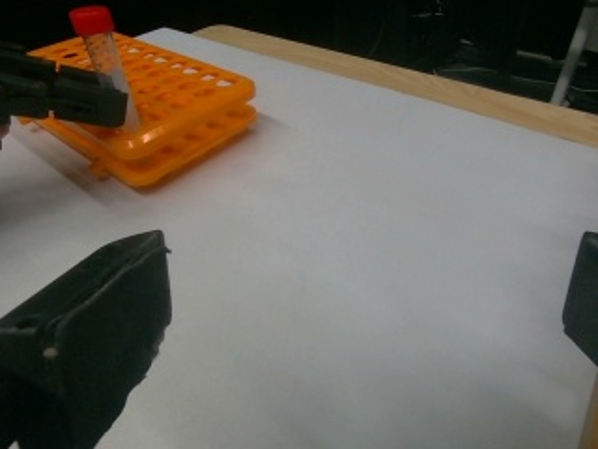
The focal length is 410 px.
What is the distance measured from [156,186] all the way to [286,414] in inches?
8.07

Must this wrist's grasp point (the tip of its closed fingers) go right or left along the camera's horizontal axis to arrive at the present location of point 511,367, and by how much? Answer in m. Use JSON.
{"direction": "right", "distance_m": 0.085}

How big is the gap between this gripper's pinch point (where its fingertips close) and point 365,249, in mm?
141

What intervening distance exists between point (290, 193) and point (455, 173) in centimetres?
12.4

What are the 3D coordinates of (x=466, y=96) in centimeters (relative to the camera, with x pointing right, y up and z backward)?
(17.9, 13.7, -42.3)

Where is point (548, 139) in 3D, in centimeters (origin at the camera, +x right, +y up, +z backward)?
(20.5, 7.0, -31.9)

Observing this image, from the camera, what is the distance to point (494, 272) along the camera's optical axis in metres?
0.23

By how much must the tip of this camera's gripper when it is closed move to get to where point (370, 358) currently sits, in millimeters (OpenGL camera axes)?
(20, -59, -87)

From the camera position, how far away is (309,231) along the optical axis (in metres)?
0.27

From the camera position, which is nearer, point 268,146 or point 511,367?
point 511,367

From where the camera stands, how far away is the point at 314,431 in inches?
6.94

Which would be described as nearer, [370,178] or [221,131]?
[370,178]

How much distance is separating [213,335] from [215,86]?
20.3 cm

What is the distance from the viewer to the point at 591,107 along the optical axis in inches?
58.50

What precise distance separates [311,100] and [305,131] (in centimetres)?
6.1

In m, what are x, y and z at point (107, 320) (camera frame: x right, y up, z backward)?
(-0.030, -0.015, -0.066)

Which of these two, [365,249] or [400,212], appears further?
[400,212]

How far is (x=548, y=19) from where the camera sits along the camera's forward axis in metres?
1.70

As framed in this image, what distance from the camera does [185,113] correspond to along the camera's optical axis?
0.30 m

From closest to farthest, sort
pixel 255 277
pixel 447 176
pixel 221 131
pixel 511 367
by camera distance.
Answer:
pixel 511 367
pixel 255 277
pixel 447 176
pixel 221 131

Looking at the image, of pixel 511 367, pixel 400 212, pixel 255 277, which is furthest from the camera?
pixel 400 212

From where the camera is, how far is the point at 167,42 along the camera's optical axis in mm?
552

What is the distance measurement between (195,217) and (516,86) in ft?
5.88

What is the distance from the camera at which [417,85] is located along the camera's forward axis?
451 millimetres

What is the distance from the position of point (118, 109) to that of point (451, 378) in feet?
0.82

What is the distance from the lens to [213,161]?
1.100ft

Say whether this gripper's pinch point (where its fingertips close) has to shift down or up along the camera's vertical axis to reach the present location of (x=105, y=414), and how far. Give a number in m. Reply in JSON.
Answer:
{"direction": "down", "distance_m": 0.024}
